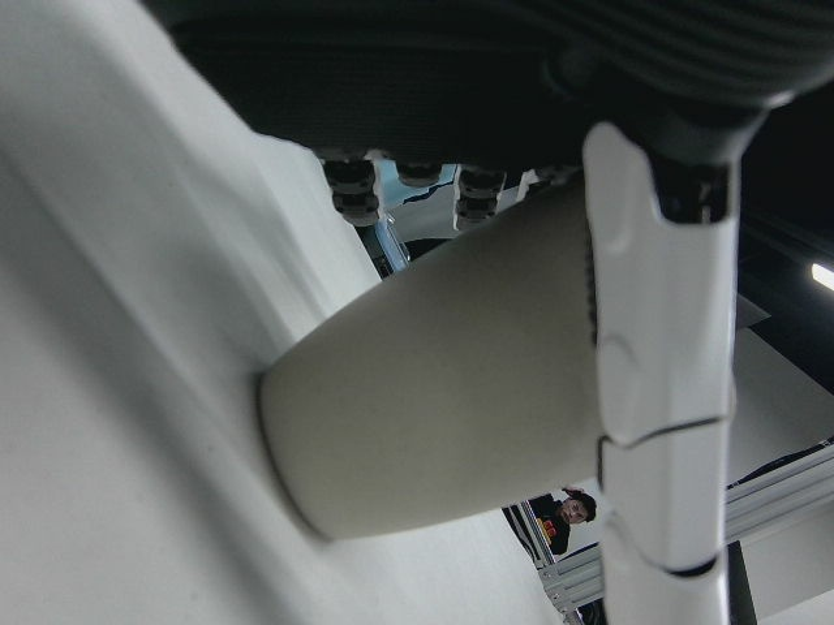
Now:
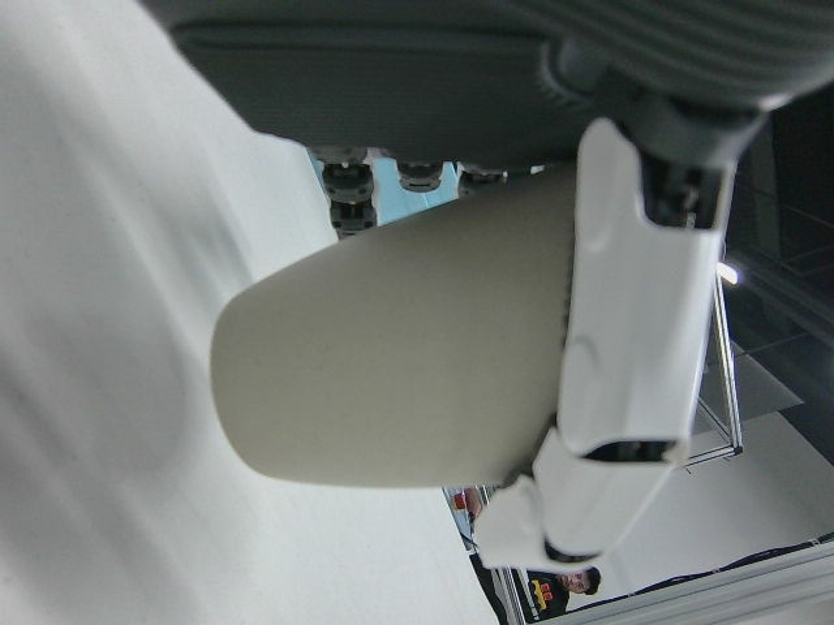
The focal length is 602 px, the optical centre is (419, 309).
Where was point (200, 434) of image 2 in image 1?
hidden
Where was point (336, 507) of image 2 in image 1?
hidden
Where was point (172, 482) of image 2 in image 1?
hidden
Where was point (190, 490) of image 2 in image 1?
hidden
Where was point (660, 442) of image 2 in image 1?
on the gripper
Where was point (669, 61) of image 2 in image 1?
on the gripper
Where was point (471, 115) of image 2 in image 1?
on the gripper
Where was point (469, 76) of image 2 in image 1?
on the gripper
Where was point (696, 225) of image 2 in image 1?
on the gripper
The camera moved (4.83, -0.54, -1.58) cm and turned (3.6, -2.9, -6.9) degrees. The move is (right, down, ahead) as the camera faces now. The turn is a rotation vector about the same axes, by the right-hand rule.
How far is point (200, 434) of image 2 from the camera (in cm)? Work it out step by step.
In image 1: hidden, so can't triangulate
Estimated depth: about 21.3 cm
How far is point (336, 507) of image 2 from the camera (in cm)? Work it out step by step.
In image 1: hidden, so can't triangulate
Estimated depth: about 33.1 cm
